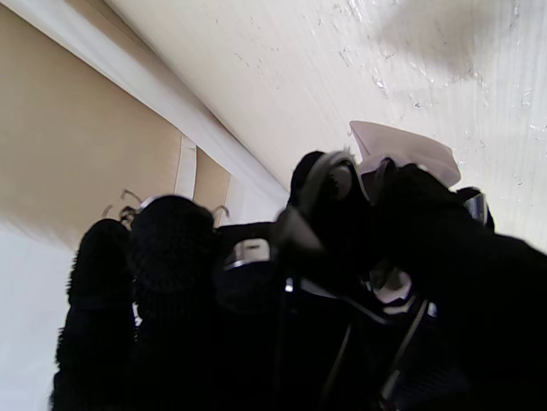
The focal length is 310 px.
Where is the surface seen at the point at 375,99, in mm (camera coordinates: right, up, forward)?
(112, 116, 341)

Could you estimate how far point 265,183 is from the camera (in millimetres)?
662

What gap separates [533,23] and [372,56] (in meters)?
0.12

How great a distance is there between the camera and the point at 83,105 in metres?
0.36

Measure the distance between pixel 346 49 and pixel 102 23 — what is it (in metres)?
0.30

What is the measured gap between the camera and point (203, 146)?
1.673ft

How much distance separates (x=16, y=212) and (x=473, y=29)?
446mm

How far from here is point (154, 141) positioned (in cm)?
43.8

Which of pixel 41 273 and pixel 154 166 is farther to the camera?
pixel 154 166

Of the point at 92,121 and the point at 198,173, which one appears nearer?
the point at 92,121

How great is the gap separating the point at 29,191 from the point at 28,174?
0.02 metres

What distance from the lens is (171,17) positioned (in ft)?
1.16

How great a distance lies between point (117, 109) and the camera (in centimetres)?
39.6

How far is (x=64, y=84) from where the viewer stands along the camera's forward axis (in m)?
0.35

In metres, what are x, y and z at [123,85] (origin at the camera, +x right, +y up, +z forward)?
(-0.191, 0.152, 0.392)

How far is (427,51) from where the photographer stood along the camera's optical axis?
26.2 centimetres

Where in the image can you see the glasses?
(299, 233)

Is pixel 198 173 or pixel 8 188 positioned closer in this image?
pixel 8 188
